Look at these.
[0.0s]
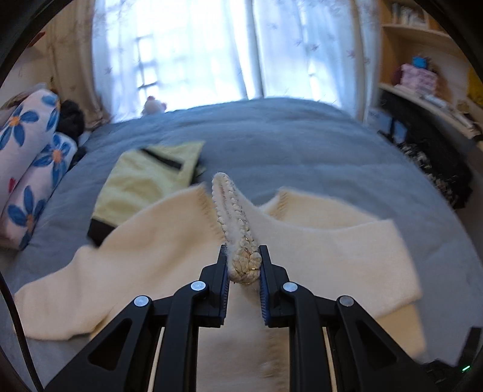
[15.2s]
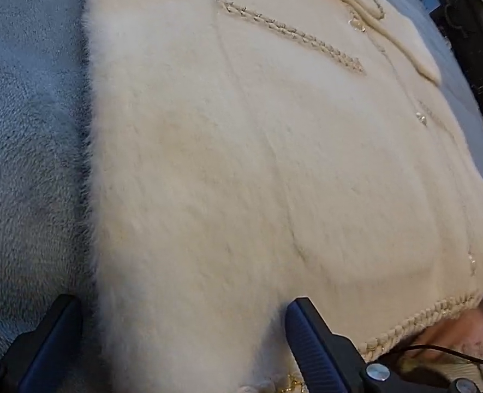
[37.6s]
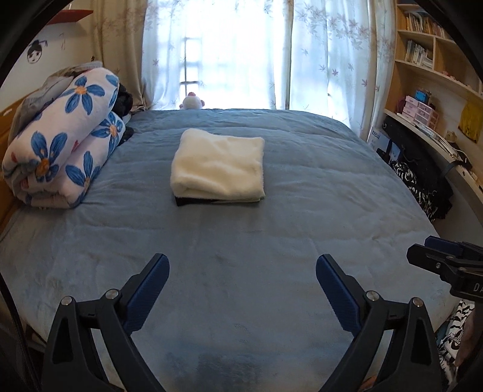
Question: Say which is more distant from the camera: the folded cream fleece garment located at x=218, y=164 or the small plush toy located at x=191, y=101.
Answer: the small plush toy

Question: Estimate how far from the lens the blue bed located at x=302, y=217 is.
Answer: about 519 mm

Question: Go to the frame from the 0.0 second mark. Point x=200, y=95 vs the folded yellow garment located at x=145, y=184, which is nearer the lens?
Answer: the folded yellow garment located at x=145, y=184

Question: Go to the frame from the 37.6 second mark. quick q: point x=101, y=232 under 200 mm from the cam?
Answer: nope

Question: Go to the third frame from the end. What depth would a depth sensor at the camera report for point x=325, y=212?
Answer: about 344 mm

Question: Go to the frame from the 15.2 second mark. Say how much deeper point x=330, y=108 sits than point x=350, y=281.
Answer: about 50 mm

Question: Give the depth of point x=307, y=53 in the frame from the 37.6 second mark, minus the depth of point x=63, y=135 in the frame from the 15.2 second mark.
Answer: 794 mm

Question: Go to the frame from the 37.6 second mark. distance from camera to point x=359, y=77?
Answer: about 918 mm

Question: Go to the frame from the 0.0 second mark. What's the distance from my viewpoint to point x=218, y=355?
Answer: about 177 mm

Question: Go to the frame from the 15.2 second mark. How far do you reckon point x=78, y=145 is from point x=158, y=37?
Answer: about 65 mm

